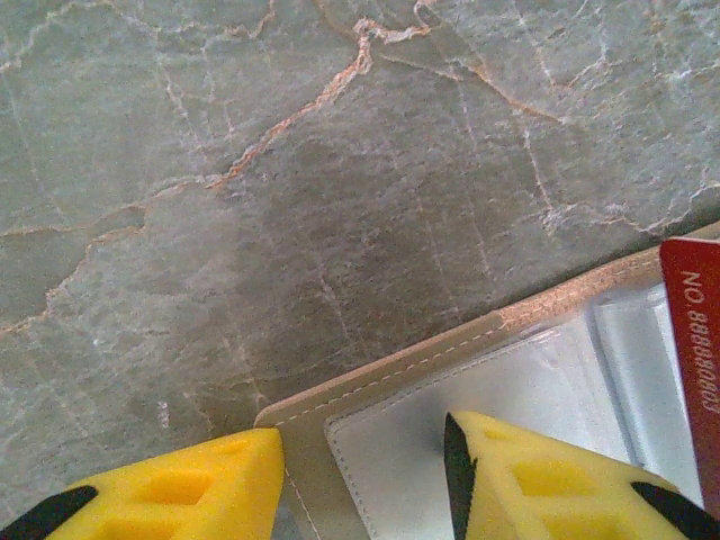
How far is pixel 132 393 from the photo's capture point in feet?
0.296

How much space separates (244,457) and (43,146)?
67 millimetres

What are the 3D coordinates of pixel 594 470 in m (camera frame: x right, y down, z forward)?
(0.035, 0.030, 0.065)

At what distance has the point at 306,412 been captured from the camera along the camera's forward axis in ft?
0.308

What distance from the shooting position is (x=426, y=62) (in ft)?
0.282

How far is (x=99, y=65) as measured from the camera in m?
0.079

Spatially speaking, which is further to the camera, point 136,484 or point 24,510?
point 24,510

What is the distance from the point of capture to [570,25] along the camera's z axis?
3.48 inches

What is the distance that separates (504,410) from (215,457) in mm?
61

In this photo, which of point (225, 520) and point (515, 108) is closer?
point (225, 520)

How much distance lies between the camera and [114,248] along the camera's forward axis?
0.085m

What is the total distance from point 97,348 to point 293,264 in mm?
42

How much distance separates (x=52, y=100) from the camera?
7.9cm

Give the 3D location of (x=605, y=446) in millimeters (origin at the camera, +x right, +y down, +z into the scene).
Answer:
(59, 41, 103)

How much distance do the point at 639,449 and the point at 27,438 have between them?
13.6 cm

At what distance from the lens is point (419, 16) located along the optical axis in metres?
0.084

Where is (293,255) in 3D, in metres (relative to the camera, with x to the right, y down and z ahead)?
(-0.012, -0.003, 0.090)

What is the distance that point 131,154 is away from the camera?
82 millimetres

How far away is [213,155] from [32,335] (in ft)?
0.164

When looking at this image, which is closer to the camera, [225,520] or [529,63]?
[225,520]

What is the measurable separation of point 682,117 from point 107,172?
0.119 metres
